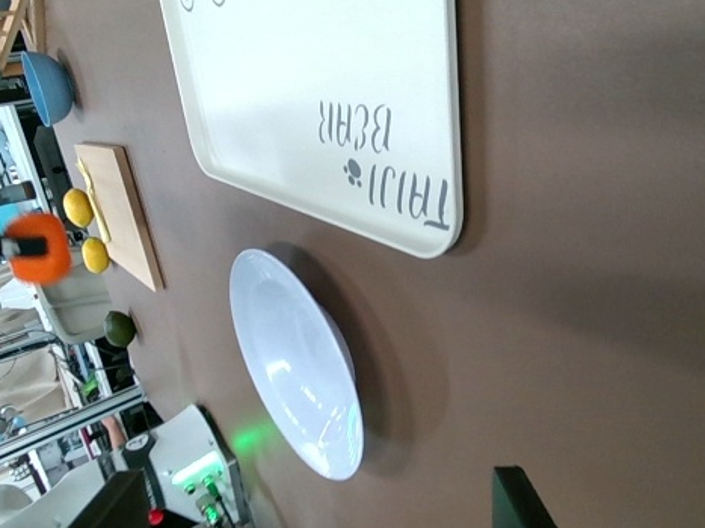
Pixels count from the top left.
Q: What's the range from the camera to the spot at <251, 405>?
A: Measured from the camera, the spot at <251, 405> is 78 centimeters away.
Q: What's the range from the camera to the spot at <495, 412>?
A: Measured from the camera, the spot at <495, 412> is 36 centimeters away.
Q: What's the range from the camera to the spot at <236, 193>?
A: Measured from the camera, the spot at <236, 193> is 59 centimeters away.
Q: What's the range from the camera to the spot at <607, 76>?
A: Measured from the camera, the spot at <607, 76> is 23 centimeters away.
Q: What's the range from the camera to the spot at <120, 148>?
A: Measured from the camera, the spot at <120, 148> is 90 centimeters away.
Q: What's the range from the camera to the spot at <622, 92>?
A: Measured from the camera, the spot at <622, 92> is 23 centimeters away.
